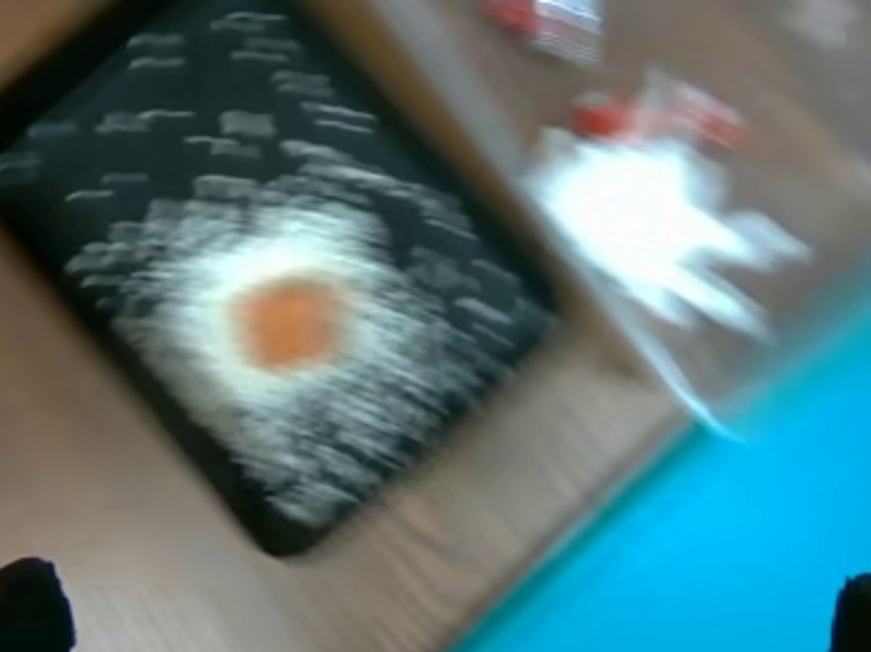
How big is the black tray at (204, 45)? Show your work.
Real span ≈ 27.6 cm
Edge pixels: (83, 29), (429, 444)
Apparent span = √((429 - 83)² + (444 - 29)²) = 540 px
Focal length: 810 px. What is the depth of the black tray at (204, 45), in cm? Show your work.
Depth = focal length × real span / apparent span = 810 × 27.6 / 540 = 41.4 cm
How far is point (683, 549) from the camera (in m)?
0.402
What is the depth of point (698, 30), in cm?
41.6
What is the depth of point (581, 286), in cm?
41.0
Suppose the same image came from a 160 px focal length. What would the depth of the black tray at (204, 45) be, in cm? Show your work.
Depth = focal length × real span / apparent span = 160 × 27.6 / 540 = 8.2 cm
